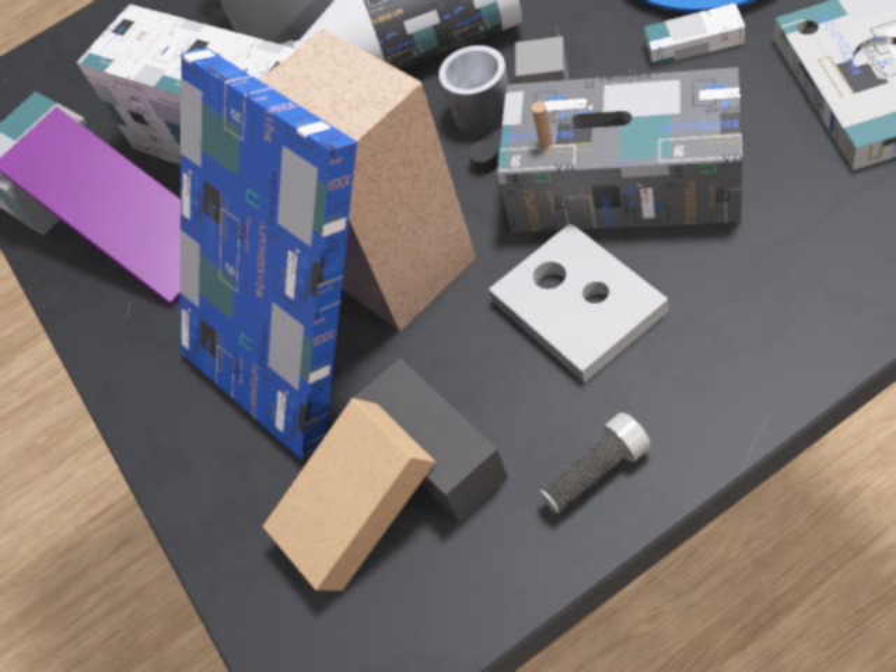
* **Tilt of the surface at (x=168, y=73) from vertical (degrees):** 90 degrees
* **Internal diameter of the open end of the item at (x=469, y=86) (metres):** 0.04 m
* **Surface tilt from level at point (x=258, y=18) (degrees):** 90 degrees
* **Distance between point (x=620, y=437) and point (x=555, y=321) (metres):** 0.09 m
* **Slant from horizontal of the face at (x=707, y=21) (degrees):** 0 degrees
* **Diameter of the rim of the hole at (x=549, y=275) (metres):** 0.02 m
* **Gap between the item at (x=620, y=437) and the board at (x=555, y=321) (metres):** 0.04 m
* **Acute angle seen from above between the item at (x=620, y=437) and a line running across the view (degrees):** 38 degrees
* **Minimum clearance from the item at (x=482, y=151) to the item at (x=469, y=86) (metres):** 0.02 m
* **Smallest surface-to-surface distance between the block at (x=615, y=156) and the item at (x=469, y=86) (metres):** 0.02 m
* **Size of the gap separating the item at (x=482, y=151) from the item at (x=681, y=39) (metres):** 0.13 m
